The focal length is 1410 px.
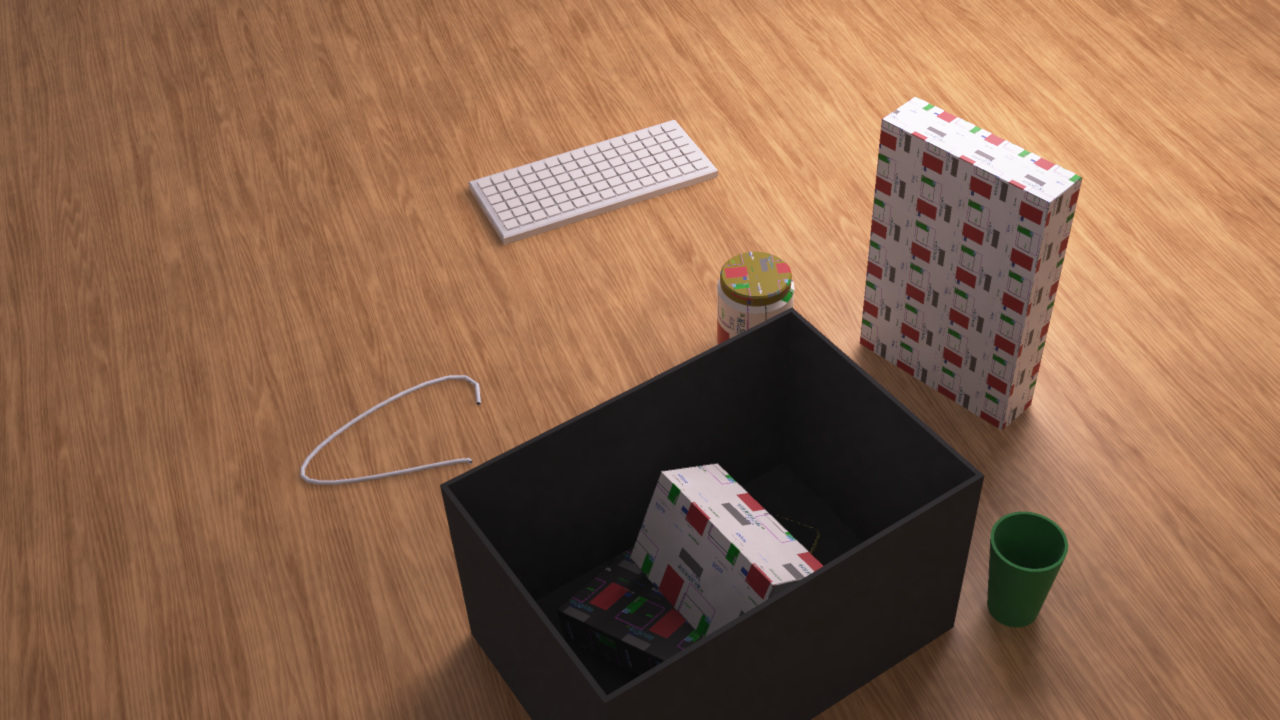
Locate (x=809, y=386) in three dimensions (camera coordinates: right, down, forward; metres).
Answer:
(0.165, 0.026, 1.368)

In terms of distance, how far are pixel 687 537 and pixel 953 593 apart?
25.6 cm

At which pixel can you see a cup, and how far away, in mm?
(1025, 549), 1329 mm

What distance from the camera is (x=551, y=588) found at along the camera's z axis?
137.6 cm

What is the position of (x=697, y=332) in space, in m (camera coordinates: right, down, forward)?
(0.067, -0.032, 1.640)

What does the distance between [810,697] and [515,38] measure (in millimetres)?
1217

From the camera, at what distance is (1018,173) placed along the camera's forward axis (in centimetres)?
132.7

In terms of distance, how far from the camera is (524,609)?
112.9 centimetres

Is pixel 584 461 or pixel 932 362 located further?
pixel 932 362

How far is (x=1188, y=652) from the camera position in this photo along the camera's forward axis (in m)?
1.31

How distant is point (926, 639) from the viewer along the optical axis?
1316 millimetres

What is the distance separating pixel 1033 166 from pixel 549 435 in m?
0.53

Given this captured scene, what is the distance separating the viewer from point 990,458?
1.49m

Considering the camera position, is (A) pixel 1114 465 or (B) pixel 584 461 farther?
(A) pixel 1114 465

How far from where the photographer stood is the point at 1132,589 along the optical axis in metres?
1.36

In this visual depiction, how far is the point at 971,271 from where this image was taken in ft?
4.65

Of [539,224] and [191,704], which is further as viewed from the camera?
[539,224]

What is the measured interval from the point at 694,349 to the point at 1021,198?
0.45m
